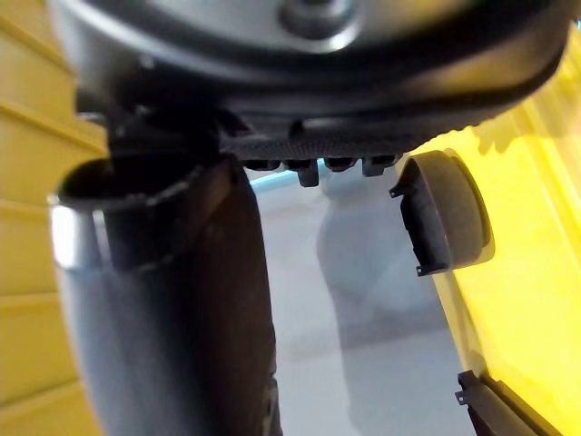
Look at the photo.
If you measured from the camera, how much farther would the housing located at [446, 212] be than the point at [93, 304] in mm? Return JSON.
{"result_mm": 202}
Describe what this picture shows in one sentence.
A close-up wrist-camera view of a black gripper above a pale grey surface, with yellow ribbed walls on the left and a bright yellow area on the right holding curved black plastic parts.
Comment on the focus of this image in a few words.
Soft, with blurry foreground
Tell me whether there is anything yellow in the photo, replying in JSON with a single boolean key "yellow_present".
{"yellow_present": true}
